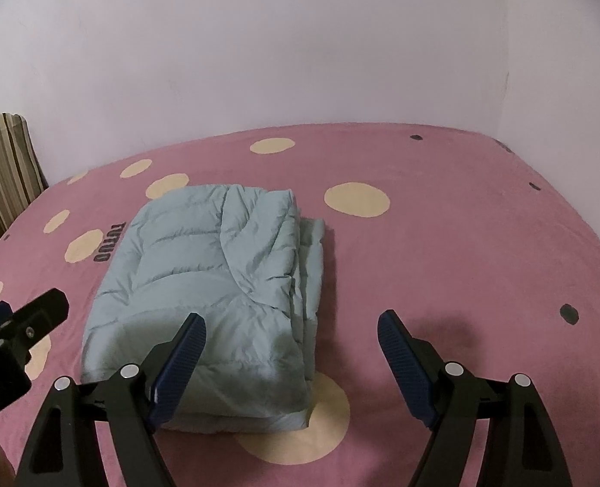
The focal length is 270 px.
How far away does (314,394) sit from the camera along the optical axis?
208mm

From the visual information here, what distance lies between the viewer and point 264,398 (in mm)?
159

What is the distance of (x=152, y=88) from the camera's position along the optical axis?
629mm

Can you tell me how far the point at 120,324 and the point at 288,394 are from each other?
0.509 ft

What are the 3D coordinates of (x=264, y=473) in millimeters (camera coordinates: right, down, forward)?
(-26, 184, 152)

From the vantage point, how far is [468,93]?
649 mm

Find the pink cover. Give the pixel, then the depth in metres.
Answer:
(483, 239), 0.348 metres

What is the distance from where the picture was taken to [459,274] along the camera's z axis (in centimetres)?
30.2

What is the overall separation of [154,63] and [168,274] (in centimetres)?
74.3

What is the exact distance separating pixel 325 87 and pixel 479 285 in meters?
0.658

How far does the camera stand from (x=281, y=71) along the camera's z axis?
0.641 metres

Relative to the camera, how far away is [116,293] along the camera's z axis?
224mm

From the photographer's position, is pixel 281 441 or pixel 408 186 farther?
pixel 408 186

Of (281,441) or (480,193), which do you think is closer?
(281,441)

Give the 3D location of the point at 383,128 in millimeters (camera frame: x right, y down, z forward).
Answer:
(248, -338, 704)

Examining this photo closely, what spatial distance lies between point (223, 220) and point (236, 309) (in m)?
0.123

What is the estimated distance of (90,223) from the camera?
18.42 inches

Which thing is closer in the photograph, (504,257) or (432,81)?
(504,257)
